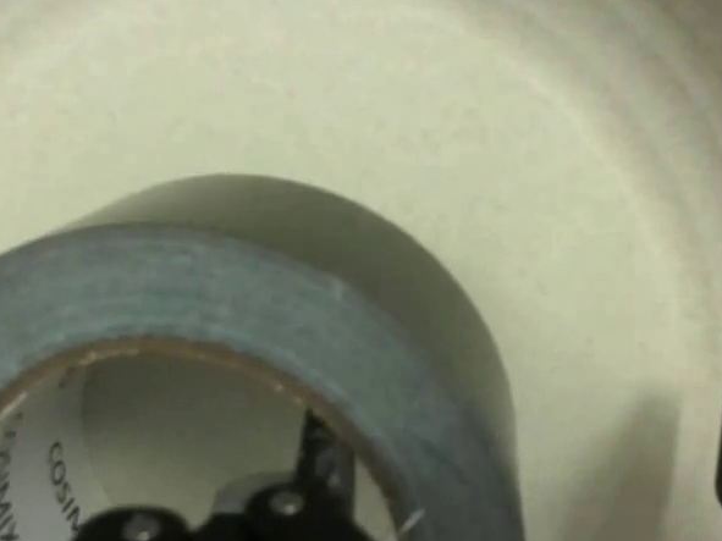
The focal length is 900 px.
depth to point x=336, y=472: 0.131m
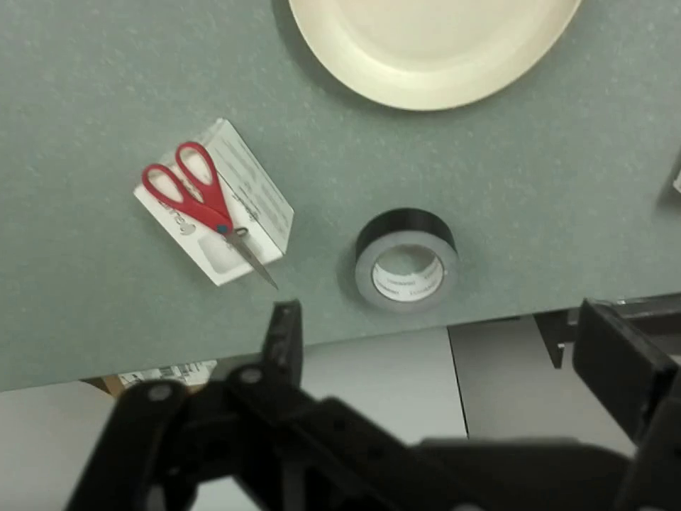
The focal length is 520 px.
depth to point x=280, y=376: 0.116m
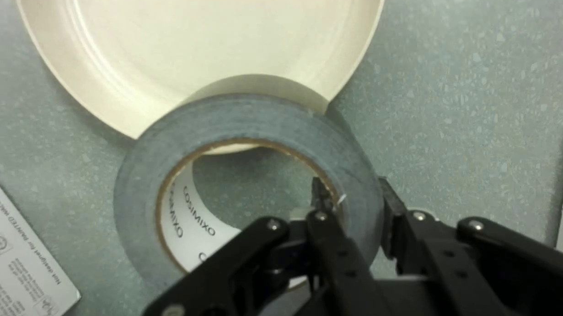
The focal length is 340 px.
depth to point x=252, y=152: 0.271m
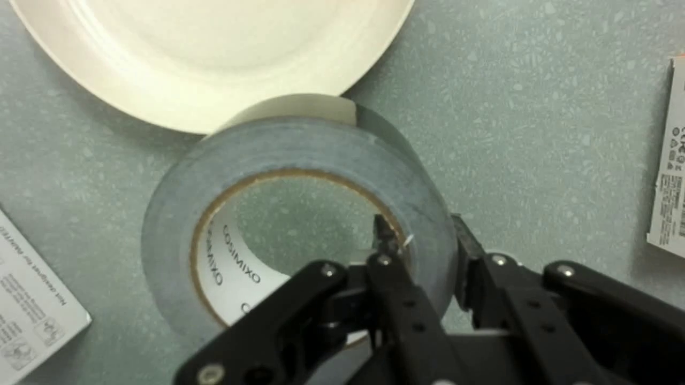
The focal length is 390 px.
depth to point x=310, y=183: 0.271m
